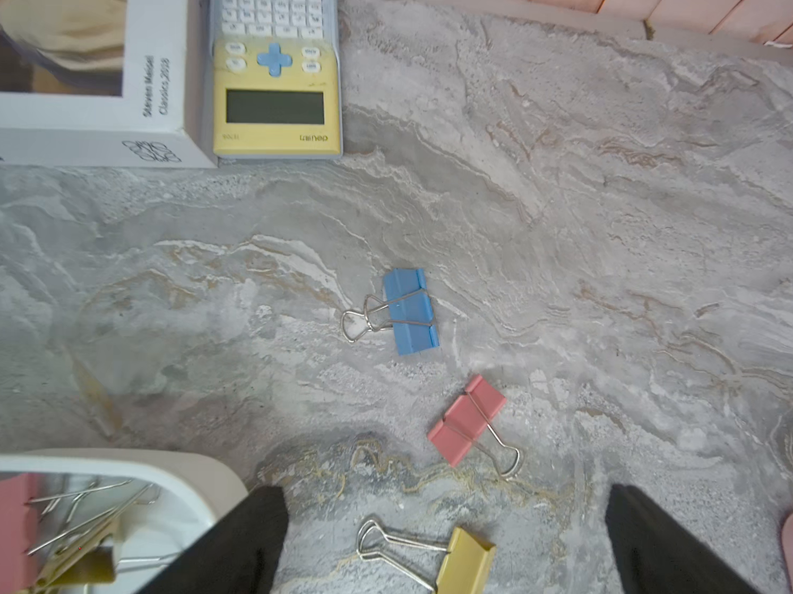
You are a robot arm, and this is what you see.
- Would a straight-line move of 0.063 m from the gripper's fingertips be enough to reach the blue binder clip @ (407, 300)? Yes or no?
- no
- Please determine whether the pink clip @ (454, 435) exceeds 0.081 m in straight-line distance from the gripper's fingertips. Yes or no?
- yes
